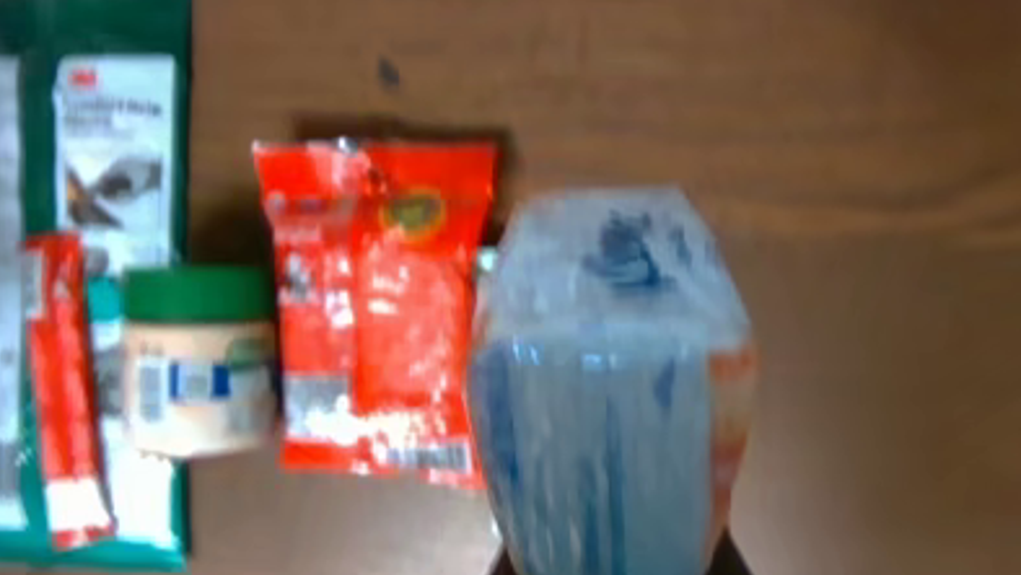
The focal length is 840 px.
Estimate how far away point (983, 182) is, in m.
0.375
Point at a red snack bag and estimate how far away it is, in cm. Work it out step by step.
Position in the image: (55, 322)
Edge pixels: (47, 234), (83, 545)
Size in pixels = √((83 − 47)² + (545 − 234)²) = 313 px
Actual size ≈ 15.7 cm
Depth = focal length × actual size / size in pixels = 840 × 15.7 / 313 = 42.1 cm
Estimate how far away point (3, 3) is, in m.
0.430
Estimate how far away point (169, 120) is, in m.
0.413
